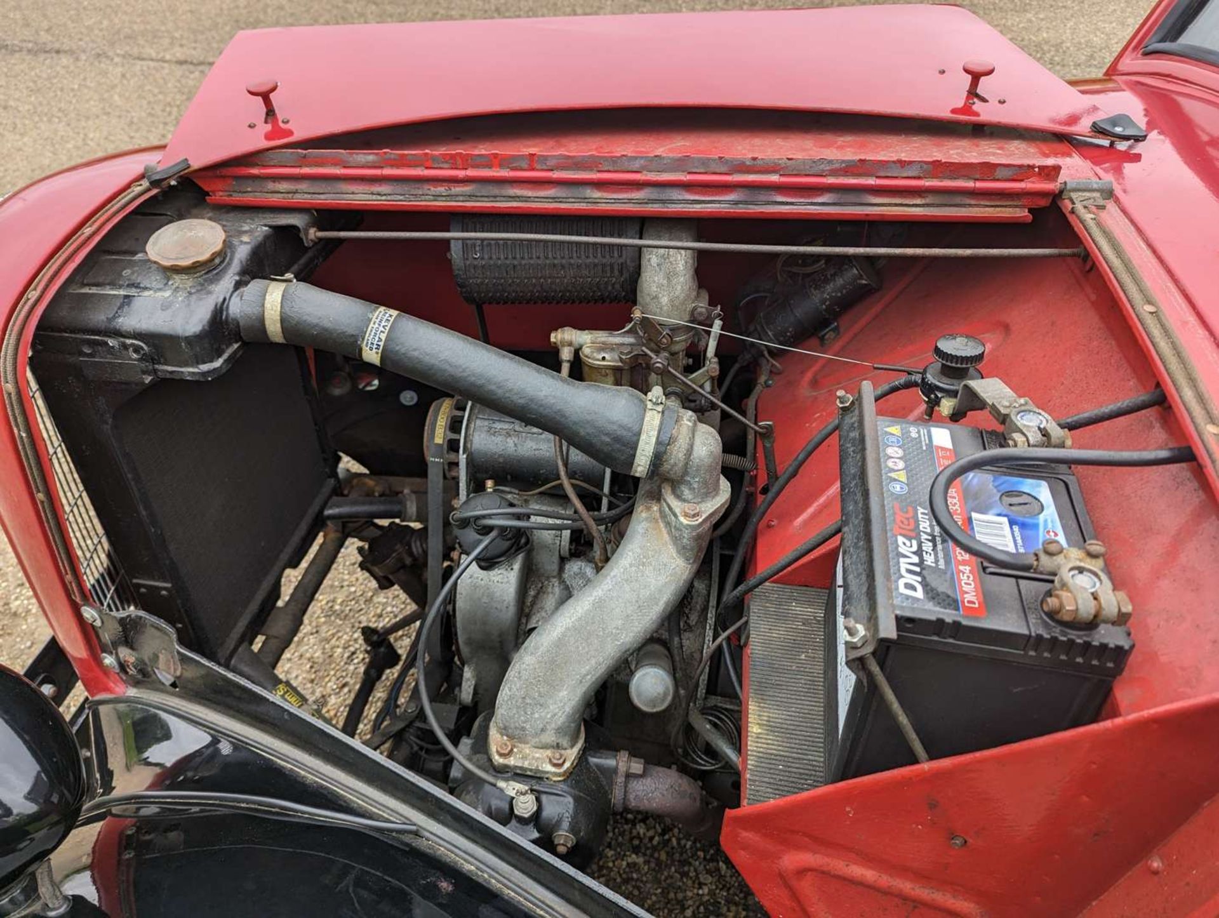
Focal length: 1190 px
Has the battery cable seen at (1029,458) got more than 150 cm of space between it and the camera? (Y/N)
N
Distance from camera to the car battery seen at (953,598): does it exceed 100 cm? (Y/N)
N
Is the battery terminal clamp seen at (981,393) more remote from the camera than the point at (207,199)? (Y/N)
N
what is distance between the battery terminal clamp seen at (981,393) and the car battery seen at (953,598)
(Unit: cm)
approx 15.2 cm
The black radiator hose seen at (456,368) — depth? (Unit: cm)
Its depth is about 76.9 cm.
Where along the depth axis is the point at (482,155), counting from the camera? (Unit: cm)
It's roughly 82.4 cm from the lens.
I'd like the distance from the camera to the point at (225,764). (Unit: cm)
Its depth is about 76.2 cm.
